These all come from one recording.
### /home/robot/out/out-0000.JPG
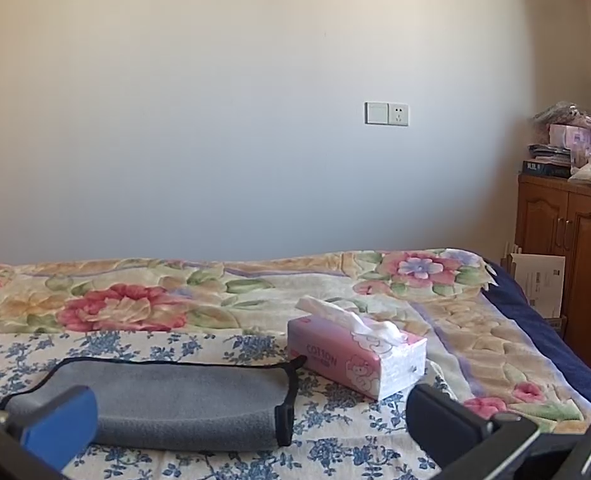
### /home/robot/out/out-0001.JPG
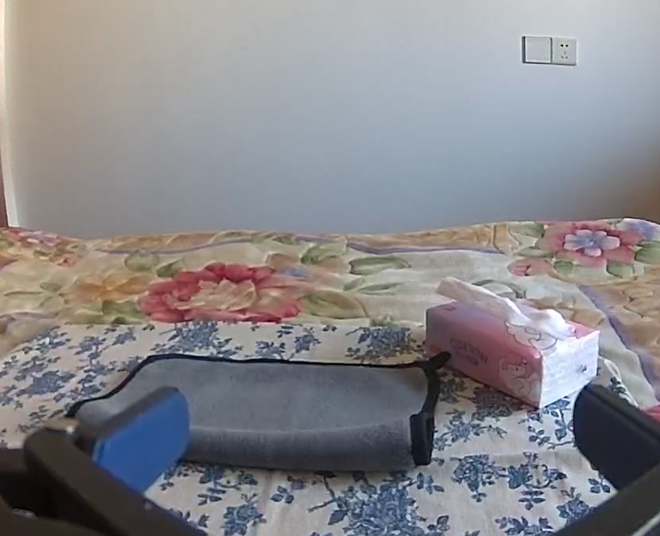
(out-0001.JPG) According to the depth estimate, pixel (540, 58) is 166 centimeters from the camera.
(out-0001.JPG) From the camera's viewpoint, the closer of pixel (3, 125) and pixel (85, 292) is pixel (85, 292).
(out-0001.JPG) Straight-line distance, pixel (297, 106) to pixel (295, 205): 32 centimeters.
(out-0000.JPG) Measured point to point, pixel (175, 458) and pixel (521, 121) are 193 centimeters apart.
